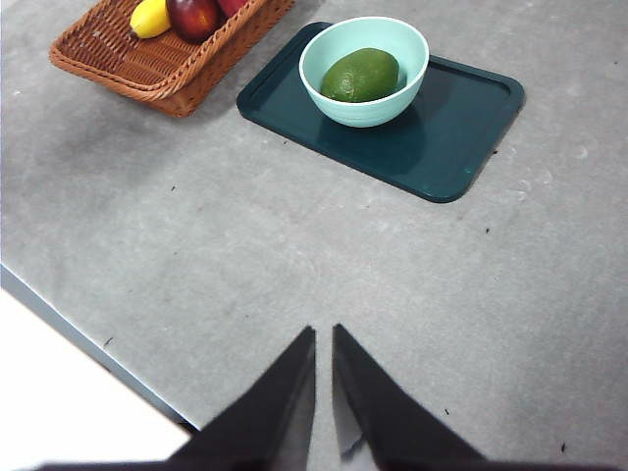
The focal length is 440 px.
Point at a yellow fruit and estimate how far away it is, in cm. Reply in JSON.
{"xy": [149, 17], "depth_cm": 52.1}
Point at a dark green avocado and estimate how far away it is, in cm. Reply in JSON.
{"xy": [361, 75], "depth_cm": 40.8}
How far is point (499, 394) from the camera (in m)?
0.308
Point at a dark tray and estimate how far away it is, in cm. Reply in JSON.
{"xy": [461, 137], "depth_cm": 41.9}
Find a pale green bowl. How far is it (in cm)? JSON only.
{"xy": [407, 61], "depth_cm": 42.8}
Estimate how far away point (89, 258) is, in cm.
41.5
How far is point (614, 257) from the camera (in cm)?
34.5
